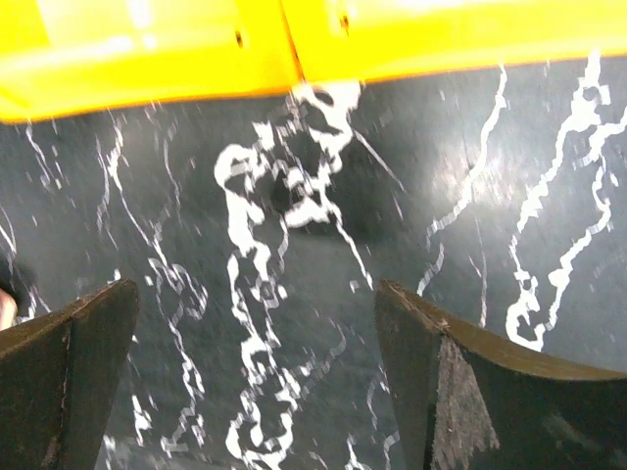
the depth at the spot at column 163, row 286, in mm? 219 mm
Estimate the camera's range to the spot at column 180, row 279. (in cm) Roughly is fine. 22 cm
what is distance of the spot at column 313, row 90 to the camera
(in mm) 168 mm
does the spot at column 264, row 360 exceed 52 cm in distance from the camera no
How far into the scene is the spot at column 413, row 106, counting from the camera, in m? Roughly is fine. 0.17 m
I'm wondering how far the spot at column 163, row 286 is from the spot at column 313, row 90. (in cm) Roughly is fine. 13 cm
